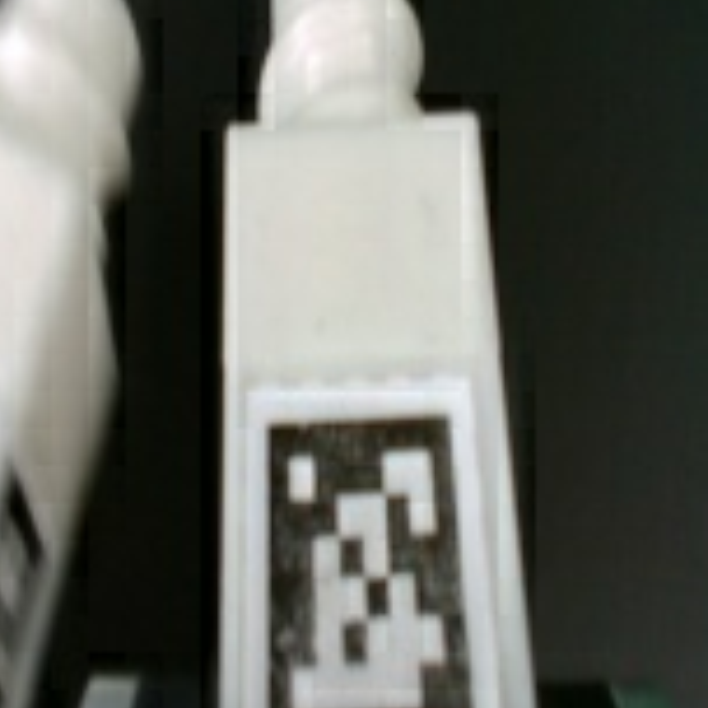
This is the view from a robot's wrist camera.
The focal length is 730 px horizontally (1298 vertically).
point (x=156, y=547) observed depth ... 11.8 cm
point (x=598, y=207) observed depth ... 15.0 cm
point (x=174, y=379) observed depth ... 12.6 cm
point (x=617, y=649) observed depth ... 12.6 cm
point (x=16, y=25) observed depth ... 11.0 cm
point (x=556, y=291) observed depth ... 14.3 cm
